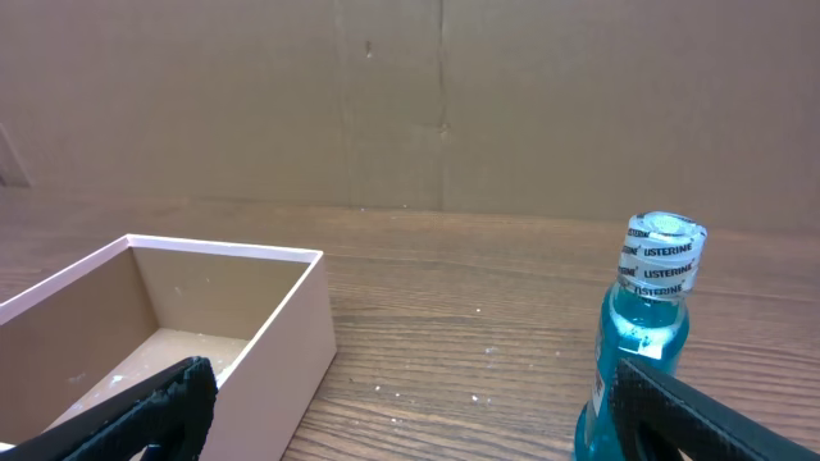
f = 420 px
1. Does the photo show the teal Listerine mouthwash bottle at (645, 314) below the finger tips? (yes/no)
No.
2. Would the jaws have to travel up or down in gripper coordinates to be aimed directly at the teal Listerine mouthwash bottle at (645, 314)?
Down.
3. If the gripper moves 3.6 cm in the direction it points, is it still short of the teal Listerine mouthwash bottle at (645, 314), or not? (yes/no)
yes
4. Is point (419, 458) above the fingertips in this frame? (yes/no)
No.
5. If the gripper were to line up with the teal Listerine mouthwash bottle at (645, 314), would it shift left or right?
Right.
